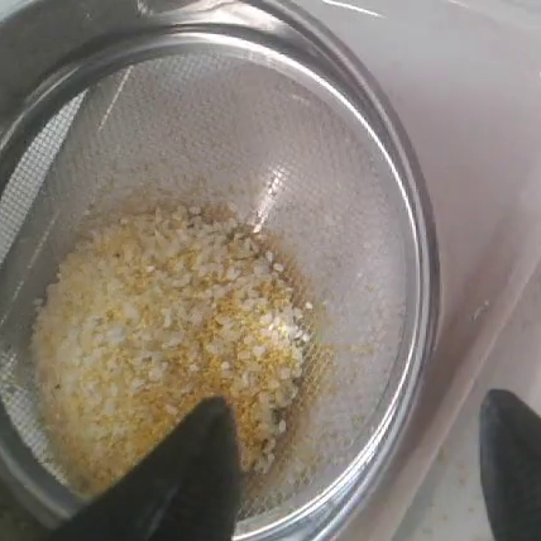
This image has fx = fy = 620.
1. If air were blown at the white tray @ (497, 94) from the outside inward toward the photo's middle, which way would the white tray @ (497, 94) be pushed, right or left?
left
2. If the image were mistakenly rotated 180 degrees, which side of centre would the white tray @ (497, 94) land on, right or left?
left
